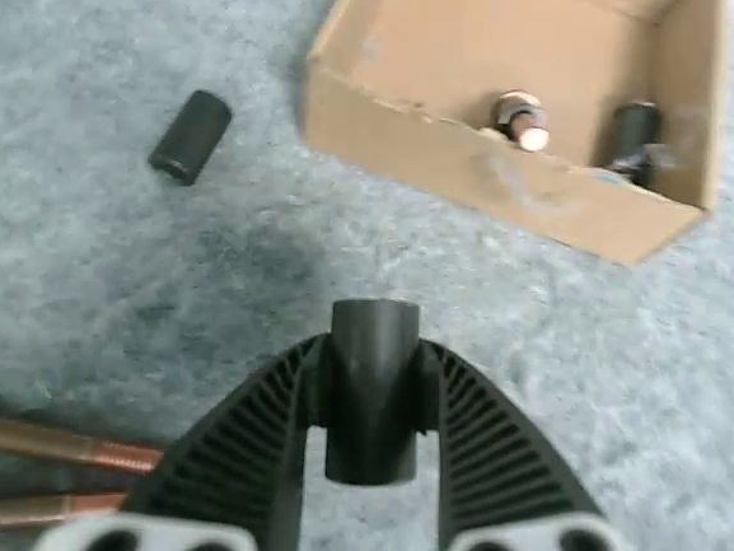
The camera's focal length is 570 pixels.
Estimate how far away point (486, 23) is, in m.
0.287
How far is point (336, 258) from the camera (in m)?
0.218
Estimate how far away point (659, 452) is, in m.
0.211
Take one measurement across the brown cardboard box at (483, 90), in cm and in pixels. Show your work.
True size: about 15.8 cm
Endpoints: (307, 80), (721, 105)
Size in pixels = sqrt((721 - 307)^2 + (105 - 80)^2) = 415 px
